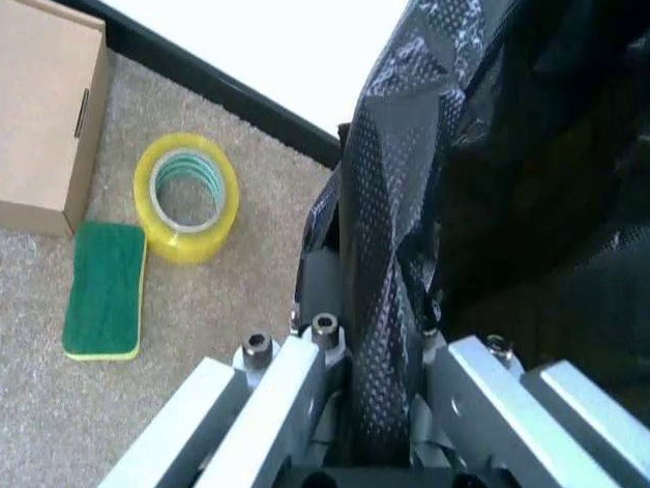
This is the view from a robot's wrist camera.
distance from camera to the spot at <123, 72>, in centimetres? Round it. 46 centimetres.
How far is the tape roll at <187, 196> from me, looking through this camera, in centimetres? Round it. 45 centimetres.
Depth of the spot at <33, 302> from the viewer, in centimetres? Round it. 35 centimetres.
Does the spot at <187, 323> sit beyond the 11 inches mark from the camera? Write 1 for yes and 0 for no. 1
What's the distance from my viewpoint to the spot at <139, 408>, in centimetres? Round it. 36 centimetres.
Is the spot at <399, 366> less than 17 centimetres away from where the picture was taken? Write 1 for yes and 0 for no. 1
